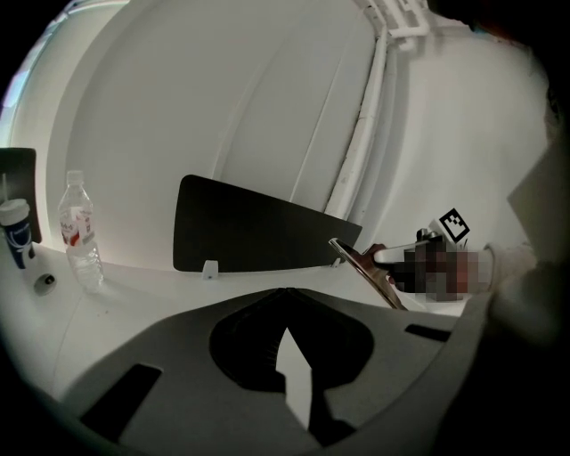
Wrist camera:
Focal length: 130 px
**Question:** Which of the black divider panel located at <259, 236> and the spot at pixel <315, 226> is at the front, depth-wise?
**Answer:** The black divider panel located at <259, 236>

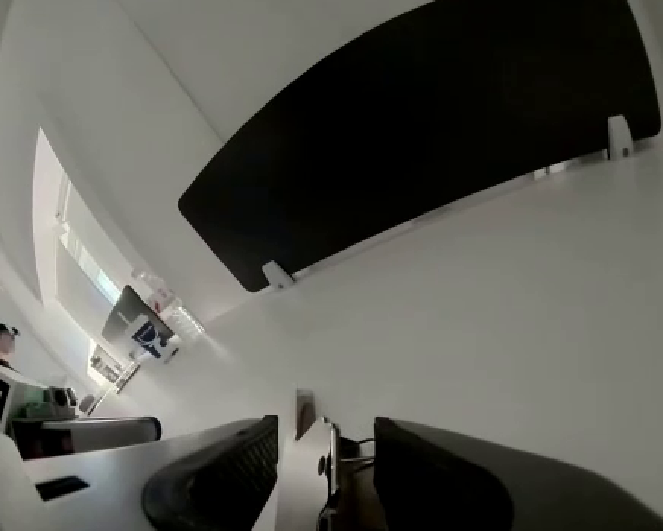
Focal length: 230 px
**Question:** Which of the spot at pixel <370, 335> and the spot at pixel <371, 303> is at the front, depth-wise?
**Answer:** The spot at pixel <370, 335>

